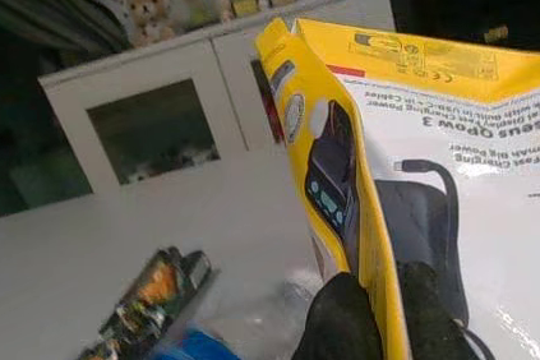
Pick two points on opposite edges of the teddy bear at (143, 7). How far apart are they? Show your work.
Physical span ≈ 12.0 cm
Edges: (123, 13), (170, 1)
Span in the image = √((170 - 123)² + (13 - 1)²) = 49 px
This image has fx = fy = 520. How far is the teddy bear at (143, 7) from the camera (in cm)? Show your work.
Distance = focal length · physical span / span in the image = 520 · 12.0 / 49 = 127.3 cm
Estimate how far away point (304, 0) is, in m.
1.02
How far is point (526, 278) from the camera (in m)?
0.12
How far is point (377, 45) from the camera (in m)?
0.18
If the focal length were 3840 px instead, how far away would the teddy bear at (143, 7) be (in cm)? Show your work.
Distance = focal length · physical span / span in the image = 3840 · 12.0 / 49 = 940.4 cm
